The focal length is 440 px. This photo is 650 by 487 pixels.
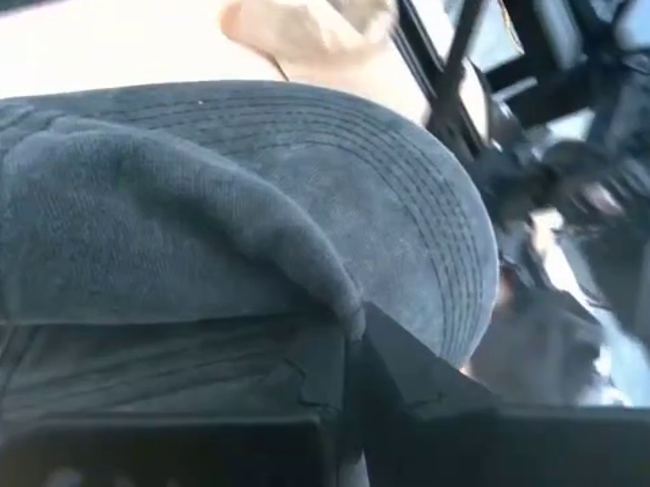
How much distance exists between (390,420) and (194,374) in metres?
0.04

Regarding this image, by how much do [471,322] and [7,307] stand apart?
114mm

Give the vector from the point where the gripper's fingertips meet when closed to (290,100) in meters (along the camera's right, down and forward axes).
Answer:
(-0.015, -0.056, 0.005)

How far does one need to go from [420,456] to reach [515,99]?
0.81m

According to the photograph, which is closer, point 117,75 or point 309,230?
point 309,230

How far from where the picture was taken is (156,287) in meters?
0.09

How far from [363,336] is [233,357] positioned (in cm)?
2.7

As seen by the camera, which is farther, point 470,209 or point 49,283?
point 470,209

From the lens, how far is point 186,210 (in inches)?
3.38

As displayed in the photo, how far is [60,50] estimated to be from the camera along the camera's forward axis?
25.5 centimetres

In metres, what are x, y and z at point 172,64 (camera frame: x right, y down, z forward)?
(-0.107, -0.126, 0.304)

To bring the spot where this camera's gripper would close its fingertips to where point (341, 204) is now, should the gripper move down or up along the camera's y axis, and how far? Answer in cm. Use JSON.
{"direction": "up", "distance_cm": 2.9}

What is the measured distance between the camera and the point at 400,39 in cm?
48.0

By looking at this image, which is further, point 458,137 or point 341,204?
point 458,137

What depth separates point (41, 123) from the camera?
0.09m

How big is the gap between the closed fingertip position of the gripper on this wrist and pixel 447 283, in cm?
3.2

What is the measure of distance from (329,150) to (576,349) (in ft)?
1.56

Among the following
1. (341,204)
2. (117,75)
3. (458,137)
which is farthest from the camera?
(458,137)

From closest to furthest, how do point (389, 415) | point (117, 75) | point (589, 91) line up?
point (389, 415) < point (117, 75) < point (589, 91)

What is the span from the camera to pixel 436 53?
1.648ft

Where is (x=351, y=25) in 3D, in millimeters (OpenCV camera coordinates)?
(21, -180, 361)

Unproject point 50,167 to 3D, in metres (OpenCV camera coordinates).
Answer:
(-0.054, -0.015, 0.083)

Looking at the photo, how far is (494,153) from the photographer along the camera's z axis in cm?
54.6

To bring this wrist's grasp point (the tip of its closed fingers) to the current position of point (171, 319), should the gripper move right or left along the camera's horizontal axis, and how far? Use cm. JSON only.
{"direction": "left", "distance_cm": 3.8}

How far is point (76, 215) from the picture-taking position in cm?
8.4

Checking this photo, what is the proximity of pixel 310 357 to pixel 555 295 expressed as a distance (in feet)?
1.64

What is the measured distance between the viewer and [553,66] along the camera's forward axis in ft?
2.34
